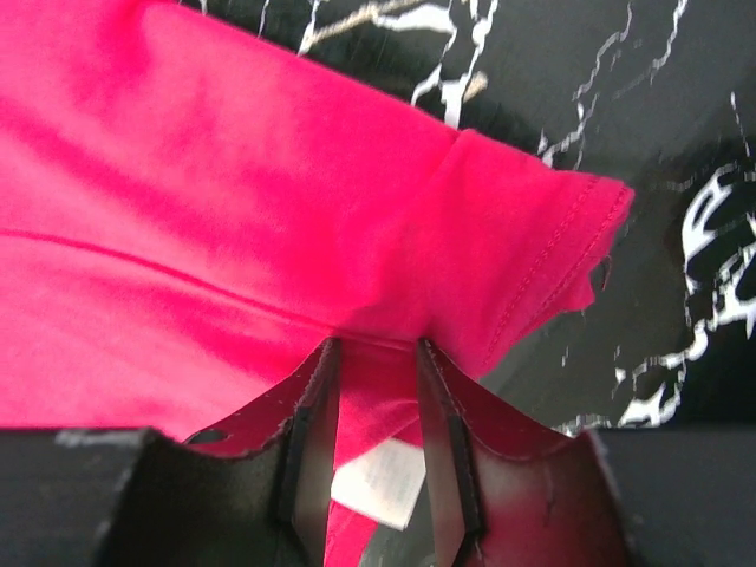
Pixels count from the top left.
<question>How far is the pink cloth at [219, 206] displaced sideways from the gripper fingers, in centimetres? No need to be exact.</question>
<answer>5 to the left</answer>
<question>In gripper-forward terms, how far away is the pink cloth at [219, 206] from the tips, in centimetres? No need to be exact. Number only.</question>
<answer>2</answer>
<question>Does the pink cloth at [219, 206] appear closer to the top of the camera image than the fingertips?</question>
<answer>yes</answer>
